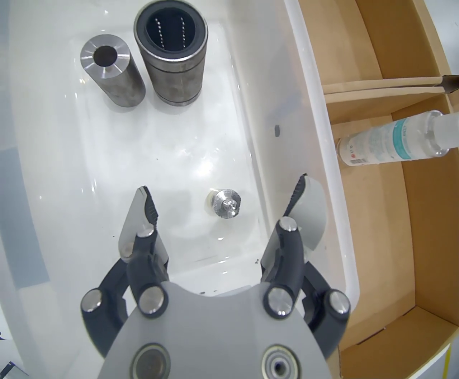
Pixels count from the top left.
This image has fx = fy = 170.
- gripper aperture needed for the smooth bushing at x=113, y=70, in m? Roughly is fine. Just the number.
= 0.04
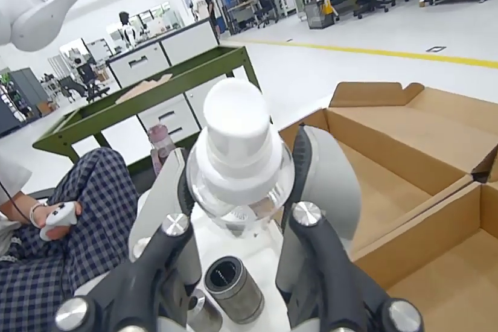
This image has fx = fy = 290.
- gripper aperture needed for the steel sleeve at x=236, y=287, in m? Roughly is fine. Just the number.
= 0.05
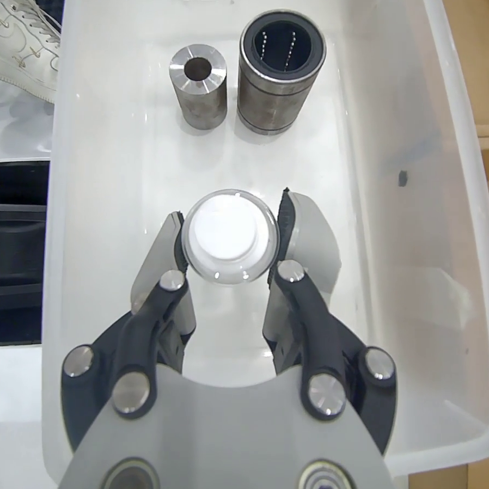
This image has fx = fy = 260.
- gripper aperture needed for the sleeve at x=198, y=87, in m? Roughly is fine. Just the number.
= 0.03
